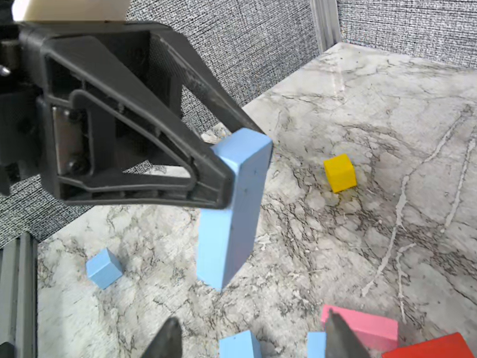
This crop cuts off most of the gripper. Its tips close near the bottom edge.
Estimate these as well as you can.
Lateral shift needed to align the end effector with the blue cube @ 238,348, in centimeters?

1.5 left

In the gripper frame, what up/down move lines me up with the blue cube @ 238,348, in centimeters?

18.2 down

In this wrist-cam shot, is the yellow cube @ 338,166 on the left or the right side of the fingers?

right

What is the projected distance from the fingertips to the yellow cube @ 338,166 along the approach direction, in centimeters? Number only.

29.7

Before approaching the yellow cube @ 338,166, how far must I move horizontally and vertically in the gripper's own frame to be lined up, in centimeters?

10.7 right, 10.6 down

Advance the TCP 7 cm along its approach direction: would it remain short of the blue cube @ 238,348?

yep

